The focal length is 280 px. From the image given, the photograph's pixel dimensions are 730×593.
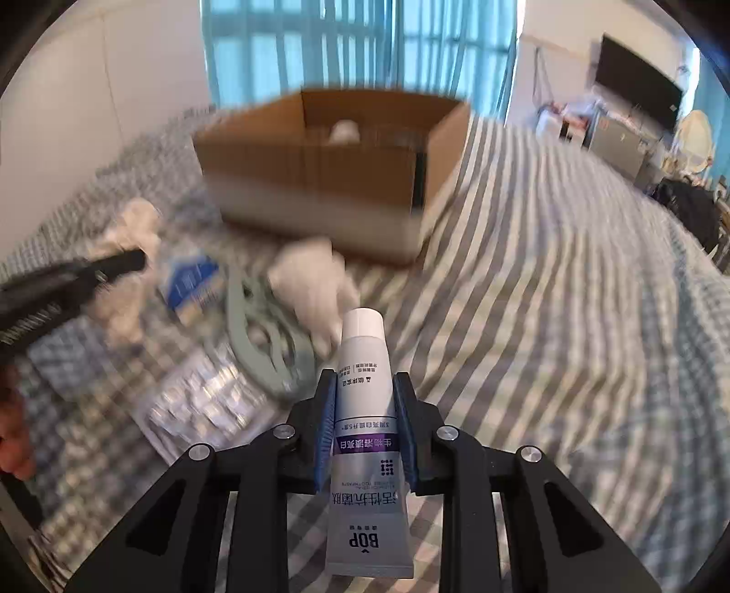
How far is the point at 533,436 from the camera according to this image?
0.121 m

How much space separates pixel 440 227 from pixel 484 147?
0.751ft

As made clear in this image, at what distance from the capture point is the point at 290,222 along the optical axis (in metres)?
0.221

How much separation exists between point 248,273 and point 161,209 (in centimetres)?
19.7

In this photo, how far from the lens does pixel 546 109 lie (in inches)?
46.38

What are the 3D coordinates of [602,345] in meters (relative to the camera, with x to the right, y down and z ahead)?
(0.165, 0.028, 0.142)

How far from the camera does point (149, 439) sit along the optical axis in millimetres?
120

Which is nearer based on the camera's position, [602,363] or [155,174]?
[602,363]

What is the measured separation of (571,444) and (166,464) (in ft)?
0.781

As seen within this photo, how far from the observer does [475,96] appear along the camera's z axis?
1.571 meters

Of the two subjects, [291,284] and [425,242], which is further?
[425,242]

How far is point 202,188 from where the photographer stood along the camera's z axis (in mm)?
301

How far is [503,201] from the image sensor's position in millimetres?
257

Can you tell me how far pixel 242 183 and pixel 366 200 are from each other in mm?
113

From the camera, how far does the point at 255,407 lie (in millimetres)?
148

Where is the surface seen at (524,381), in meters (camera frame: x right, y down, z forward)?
(0.091, 0.043, 0.137)

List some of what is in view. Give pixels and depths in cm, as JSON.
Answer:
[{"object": "blister pack", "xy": [205, 401], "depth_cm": 14.2}, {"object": "white toothpaste tube", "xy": [365, 410], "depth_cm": 9.3}]

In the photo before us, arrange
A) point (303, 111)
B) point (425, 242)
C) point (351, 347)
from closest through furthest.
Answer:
1. point (351, 347)
2. point (425, 242)
3. point (303, 111)
